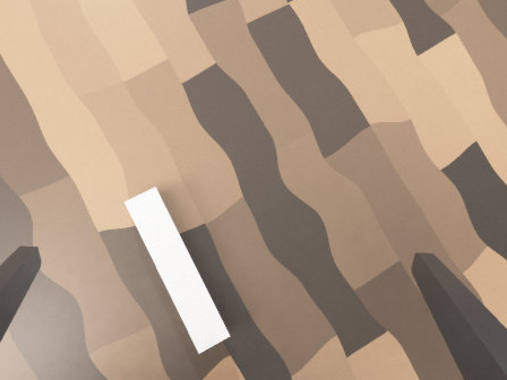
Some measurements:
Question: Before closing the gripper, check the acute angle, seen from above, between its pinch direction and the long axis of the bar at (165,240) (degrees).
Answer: 62°.

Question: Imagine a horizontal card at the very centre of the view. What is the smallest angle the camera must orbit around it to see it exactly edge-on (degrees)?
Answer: 77°.

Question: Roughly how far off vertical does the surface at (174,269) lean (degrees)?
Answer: 90°.

